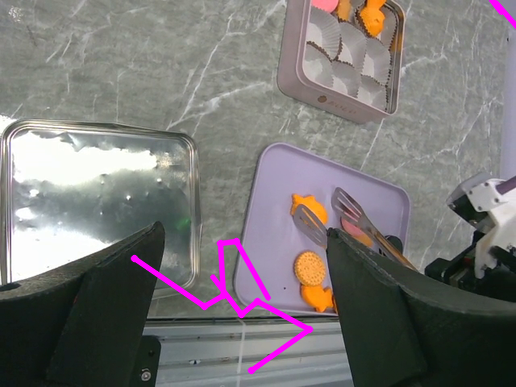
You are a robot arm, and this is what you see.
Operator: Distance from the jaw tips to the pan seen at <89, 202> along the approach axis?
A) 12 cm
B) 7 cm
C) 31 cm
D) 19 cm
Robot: A
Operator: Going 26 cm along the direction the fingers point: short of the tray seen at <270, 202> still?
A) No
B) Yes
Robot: A
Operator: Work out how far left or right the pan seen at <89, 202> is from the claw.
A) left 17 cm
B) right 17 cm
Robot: A
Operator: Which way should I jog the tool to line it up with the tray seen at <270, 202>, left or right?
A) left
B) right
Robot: B
